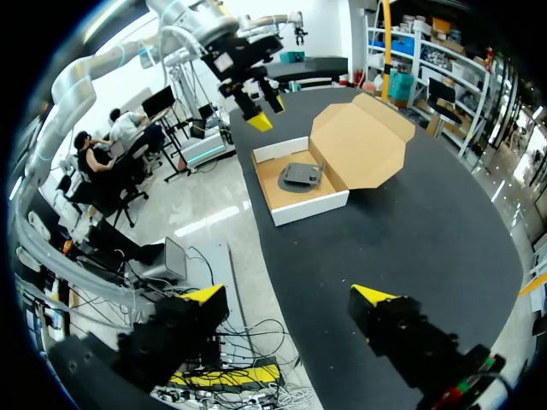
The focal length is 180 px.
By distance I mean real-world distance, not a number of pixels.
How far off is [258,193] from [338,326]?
0.300 meters

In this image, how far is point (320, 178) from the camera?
0.358m

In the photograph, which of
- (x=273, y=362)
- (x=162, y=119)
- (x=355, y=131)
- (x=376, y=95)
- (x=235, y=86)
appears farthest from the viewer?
(x=376, y=95)

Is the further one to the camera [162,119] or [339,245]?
[162,119]

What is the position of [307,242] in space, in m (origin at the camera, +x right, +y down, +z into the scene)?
(0.036, 0.039, 0.305)

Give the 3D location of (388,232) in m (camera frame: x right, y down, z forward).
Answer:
(0.189, 0.025, 0.293)

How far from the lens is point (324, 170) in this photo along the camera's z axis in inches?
14.94

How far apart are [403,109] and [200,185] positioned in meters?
2.976

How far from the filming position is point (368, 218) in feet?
1.031

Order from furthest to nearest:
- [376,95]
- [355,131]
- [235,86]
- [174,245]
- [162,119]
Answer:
[376,95]
[162,119]
[174,245]
[355,131]
[235,86]

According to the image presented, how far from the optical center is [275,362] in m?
0.734

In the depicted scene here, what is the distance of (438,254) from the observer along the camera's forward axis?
251mm

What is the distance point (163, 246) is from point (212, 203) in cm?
63.4

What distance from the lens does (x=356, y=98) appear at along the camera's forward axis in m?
0.328

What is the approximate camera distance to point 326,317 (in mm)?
234

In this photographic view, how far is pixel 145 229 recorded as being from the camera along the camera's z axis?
4.562ft

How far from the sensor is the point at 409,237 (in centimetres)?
28.0

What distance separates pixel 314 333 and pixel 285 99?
85.6 cm

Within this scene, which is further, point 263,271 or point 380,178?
point 263,271

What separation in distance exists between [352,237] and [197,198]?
151.1cm

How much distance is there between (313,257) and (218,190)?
1401 mm

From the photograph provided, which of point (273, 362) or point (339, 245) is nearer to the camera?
point (339, 245)

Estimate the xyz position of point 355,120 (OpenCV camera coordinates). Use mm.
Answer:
(154, -219, 330)
